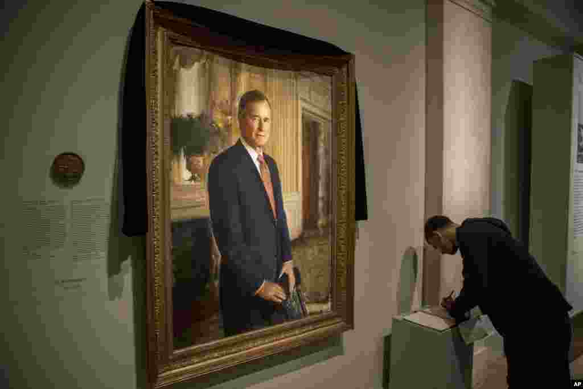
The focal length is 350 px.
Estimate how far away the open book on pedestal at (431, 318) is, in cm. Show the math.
Edge pixels: (409, 313), (454, 326)
Physical size ~ 33.0 cm
Apparent size = sqrt((454 - 409)**2 + (326 - 313)**2) = 47 px
Distance = focal length * physical size / apparent size = 350 * 33.0 / 47 = 245.7 cm
